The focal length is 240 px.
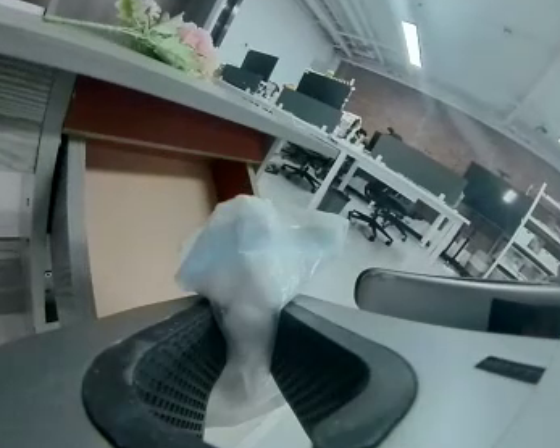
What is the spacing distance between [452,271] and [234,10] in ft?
17.501

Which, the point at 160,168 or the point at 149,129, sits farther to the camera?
the point at 160,168

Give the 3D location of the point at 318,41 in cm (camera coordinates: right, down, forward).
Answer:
(92.0, -366.3, 410.4)

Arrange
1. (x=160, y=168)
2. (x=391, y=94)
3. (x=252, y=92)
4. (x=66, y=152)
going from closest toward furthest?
(x=66, y=152) → (x=160, y=168) → (x=252, y=92) → (x=391, y=94)

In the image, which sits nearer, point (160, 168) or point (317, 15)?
point (160, 168)

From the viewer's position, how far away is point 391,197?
8.998ft

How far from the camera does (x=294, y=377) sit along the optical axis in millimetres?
95

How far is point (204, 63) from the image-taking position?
293 mm

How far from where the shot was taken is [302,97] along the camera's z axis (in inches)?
94.77

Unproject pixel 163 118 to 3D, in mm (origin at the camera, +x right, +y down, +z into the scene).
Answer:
(-87, -78, 157)

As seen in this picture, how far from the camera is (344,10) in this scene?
2.971m

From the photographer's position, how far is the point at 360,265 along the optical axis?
86.29 inches

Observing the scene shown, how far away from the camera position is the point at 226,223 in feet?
0.317

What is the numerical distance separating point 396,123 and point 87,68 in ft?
17.355

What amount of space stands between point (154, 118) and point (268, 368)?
0.561 ft

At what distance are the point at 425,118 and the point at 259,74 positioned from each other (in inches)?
132.16

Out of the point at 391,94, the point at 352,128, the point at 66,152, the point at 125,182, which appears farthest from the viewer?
the point at 391,94

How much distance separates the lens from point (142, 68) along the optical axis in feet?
0.269

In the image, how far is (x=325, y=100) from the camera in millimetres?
2331

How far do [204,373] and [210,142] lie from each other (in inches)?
7.02

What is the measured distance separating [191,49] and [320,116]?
7.542ft

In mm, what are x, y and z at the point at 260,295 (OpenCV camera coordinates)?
(-7, 28, 94)

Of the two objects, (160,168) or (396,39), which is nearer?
(160,168)
